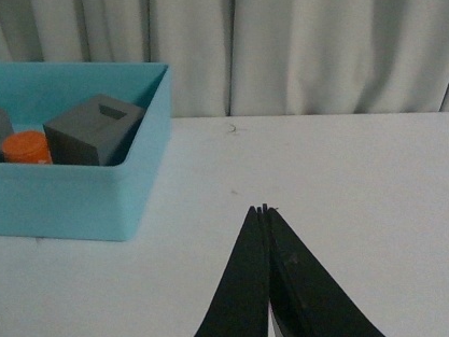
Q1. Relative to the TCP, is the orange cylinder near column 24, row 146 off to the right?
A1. nope

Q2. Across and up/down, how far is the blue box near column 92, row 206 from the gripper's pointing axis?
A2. 4.8 inches left, 8.1 inches down

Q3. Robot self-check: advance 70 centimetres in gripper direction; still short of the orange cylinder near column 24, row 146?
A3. nope

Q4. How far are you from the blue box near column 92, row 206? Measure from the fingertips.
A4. around 13.2 inches

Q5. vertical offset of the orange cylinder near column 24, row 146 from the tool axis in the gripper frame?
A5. 7.3 inches down

